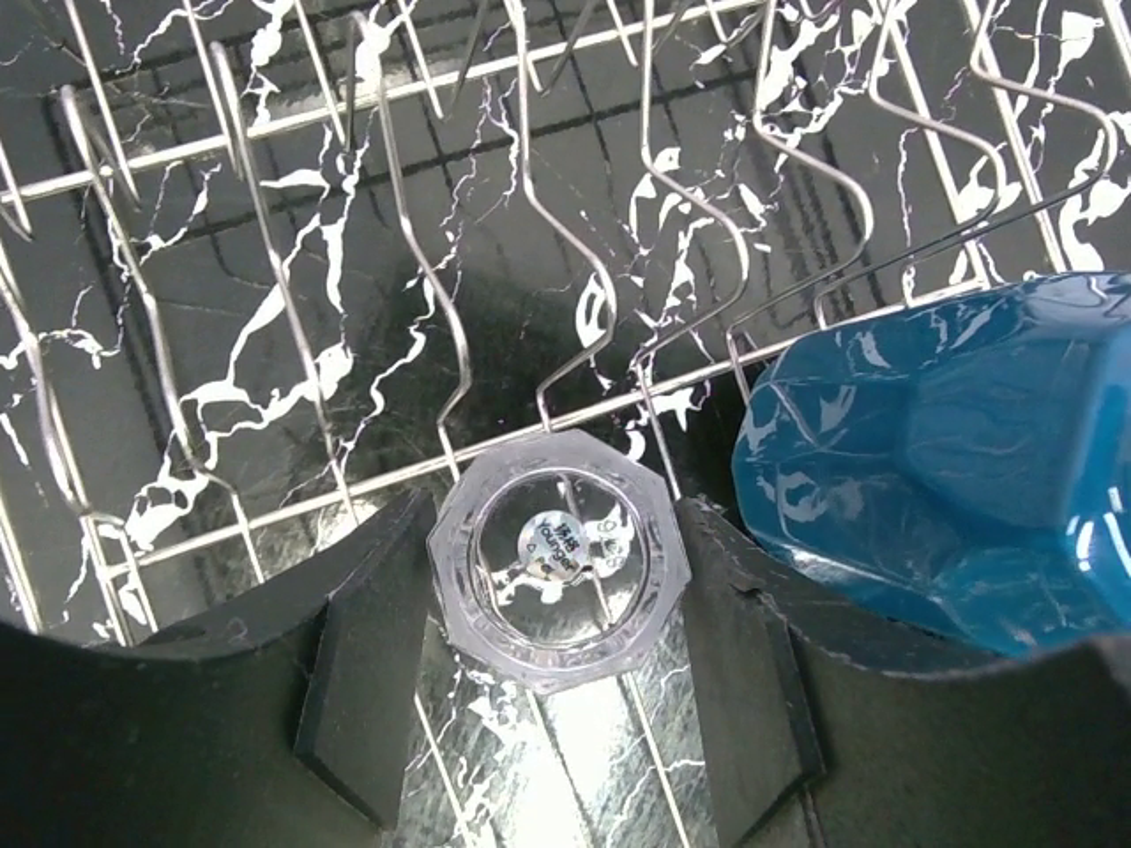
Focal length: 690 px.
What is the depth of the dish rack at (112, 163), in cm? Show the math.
Real size ~ 35.4 cm
Edges: (19, 343), (1011, 79)
Size in pixels = sqrt((1011 - 19)**2 + (343 - 79)**2) = 1027 px
Distance = focal length * real size / size in pixels = 690 * 35.4 / 1027 = 23.8 cm
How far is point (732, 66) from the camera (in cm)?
24.4
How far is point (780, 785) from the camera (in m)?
0.08
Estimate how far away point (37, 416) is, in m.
0.21
